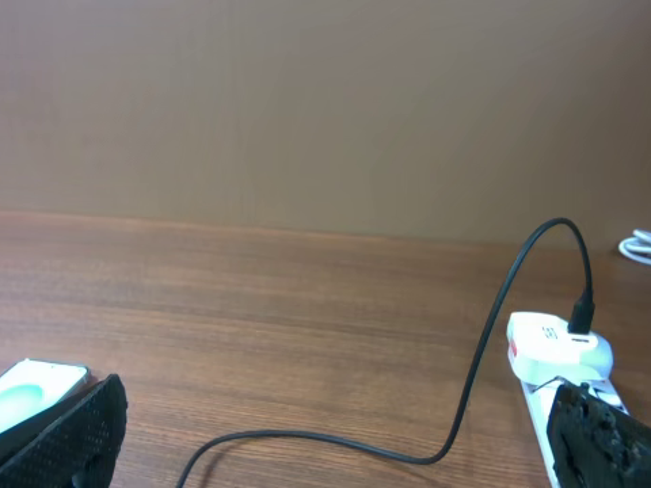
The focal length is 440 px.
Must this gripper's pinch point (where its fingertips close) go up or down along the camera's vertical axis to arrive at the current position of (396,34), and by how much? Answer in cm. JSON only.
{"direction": "up", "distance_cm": 28.7}

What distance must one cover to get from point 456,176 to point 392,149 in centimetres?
9.4

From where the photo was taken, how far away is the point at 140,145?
0.638 m

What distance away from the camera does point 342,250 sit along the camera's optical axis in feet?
1.952

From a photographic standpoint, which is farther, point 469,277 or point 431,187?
point 431,187

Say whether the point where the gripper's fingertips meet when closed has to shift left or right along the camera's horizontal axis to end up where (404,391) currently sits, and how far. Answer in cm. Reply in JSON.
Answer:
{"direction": "right", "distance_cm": 6.2}

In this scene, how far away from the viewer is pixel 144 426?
325mm

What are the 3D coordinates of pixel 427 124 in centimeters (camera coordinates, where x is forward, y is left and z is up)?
(56.5, -13.3, 15.5)

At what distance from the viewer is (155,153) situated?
641mm

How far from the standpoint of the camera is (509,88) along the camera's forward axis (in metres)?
0.531

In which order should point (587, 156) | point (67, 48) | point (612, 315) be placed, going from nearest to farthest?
point (612, 315), point (587, 156), point (67, 48)

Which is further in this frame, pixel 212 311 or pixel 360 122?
pixel 360 122

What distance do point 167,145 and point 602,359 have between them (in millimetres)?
578

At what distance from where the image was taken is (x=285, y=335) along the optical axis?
426 mm

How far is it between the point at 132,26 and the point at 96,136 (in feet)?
0.544

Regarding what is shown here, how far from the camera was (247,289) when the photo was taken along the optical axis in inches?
19.76

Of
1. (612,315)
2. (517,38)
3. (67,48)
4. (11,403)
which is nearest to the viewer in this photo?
(11,403)

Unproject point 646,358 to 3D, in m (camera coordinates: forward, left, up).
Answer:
(0.394, -0.296, -0.106)

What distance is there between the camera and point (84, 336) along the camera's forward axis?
421 millimetres

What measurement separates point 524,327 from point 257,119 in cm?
42.5

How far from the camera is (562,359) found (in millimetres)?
313

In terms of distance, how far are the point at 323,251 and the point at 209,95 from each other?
10.18 inches

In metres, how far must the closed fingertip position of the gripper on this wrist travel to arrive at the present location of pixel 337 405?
0.266

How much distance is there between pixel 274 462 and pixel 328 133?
41.8 centimetres

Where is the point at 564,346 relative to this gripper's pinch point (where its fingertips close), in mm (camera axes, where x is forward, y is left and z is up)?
(224, -175, -41)

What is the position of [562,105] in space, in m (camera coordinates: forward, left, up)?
(0.530, -0.292, 0.171)
